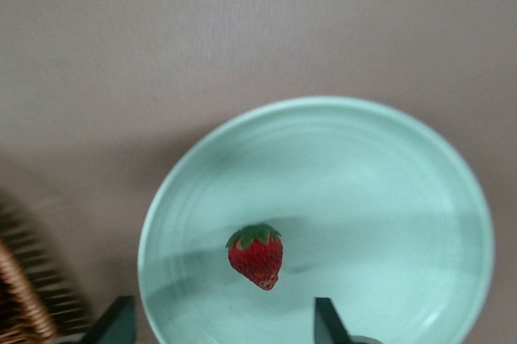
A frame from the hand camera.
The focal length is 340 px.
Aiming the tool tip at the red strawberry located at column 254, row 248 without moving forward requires 15 millimeters right and 23 millimeters up.
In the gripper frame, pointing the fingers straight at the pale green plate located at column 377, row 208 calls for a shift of 88 millimeters right and 42 millimeters up.
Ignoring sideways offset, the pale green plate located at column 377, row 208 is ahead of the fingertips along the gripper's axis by 39 millimeters.
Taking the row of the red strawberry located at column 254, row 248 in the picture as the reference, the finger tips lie below it.
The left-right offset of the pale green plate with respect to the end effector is 88 millimeters right.
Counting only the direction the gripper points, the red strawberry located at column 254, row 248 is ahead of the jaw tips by 22 millimeters.
